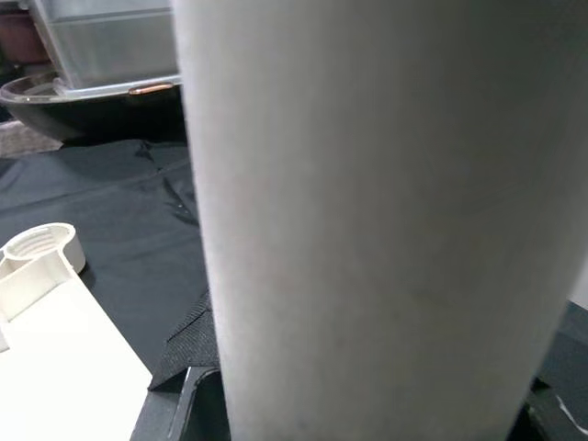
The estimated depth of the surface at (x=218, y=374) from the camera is 7cm.
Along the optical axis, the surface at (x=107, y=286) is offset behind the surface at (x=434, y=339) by 20cm.
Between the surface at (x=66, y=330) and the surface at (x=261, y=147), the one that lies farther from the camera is the surface at (x=66, y=330).
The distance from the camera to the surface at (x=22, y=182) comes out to 38cm.
